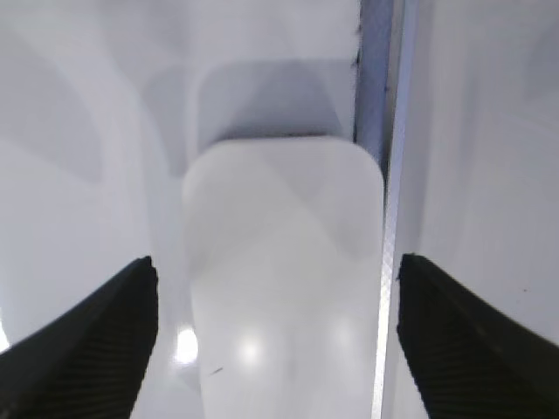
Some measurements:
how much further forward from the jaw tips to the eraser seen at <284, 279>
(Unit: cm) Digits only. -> 1.2
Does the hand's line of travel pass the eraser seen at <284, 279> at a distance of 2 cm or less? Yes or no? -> Yes.
